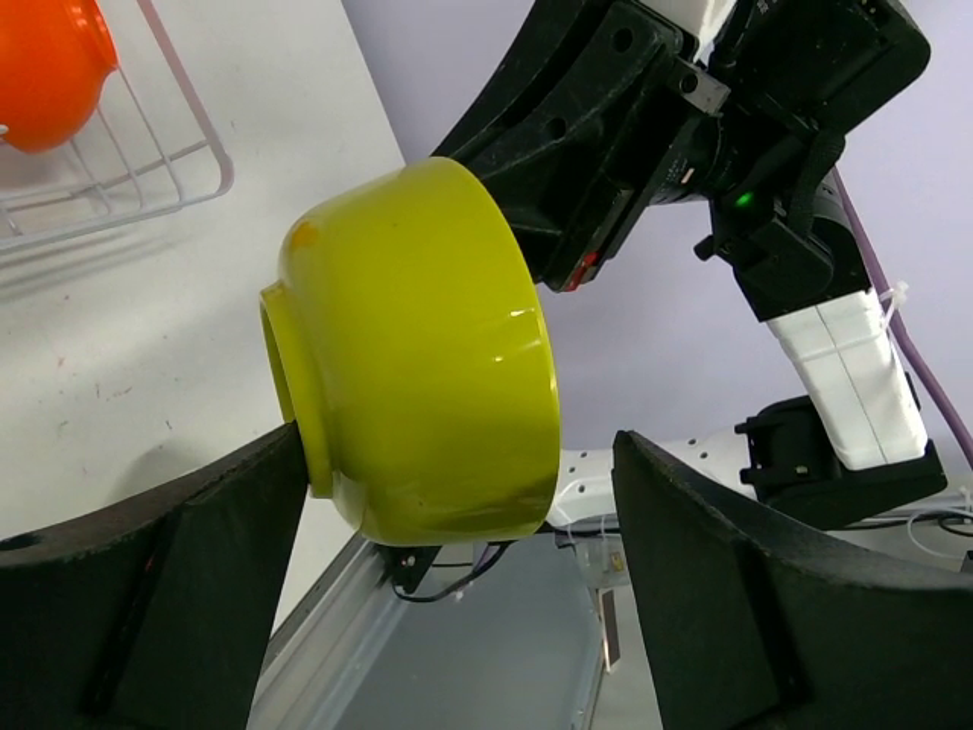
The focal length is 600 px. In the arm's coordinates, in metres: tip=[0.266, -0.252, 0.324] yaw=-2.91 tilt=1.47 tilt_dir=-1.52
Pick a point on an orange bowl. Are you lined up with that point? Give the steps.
Orange bowl: at (58, 60)
Spot straight below the gripper: left of the image
Offset right in the image ≈ -0.065 m (measured parallel to the ground, though from here the point appears right of the landing spot)
Offset up in the image ≈ 0.209 m
Image right, in the arm's axes = (cos(yaw), sin(yaw)) = (cos(-2.91), sin(-2.91)) = (-0.973, -0.230)
Image up, in the arm's axes = (-sin(yaw), cos(yaw)) = (0.230, -0.973)
Move = offset right * image right + offset up * image up = -0.065 * (-0.973, -0.230) + 0.209 * (0.230, -0.973) = (0.111, -0.188) m
Goal = tip + move = (0.266, -0.252) + (0.111, -0.188) = (0.377, -0.440) m
Length of the move = sqrt(0.111^2 + (-0.188)^2) = 0.218 m
Lined up (within 0.02 m)? 0.218 >= 0.02, so no
